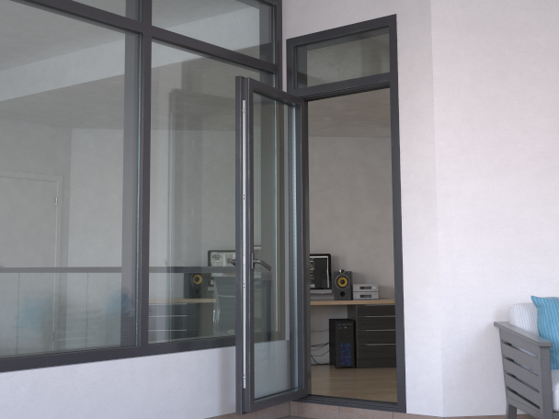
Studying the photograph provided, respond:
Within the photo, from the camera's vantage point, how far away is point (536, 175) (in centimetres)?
499

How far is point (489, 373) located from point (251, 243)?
1.62 m

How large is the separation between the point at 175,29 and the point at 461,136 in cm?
187

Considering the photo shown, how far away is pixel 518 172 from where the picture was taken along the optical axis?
4985 millimetres

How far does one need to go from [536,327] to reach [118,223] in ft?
7.99

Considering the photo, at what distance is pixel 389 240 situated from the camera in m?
9.81

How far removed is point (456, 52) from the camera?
501cm

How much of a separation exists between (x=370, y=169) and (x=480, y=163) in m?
4.89

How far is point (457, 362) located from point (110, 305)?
6.71 ft

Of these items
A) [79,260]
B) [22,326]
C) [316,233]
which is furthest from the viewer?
[316,233]

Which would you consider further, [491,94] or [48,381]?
[491,94]

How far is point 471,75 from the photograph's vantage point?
16.4 ft

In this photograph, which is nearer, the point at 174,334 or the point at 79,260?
the point at 79,260

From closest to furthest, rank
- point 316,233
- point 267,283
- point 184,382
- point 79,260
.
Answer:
point 79,260 < point 184,382 < point 267,283 < point 316,233

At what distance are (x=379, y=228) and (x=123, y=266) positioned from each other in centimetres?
564

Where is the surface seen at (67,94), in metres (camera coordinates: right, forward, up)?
(-1.12, 4.33, 0.61)

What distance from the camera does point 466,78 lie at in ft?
16.4

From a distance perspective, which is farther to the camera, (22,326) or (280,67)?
(280,67)

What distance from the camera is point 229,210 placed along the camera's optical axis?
526 cm

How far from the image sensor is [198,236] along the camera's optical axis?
16.5ft

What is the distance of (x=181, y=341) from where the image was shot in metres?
4.87

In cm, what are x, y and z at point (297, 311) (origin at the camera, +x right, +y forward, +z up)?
(12, 546, -68)

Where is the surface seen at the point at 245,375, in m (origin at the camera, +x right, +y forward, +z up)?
(-0.20, 4.83, -0.97)
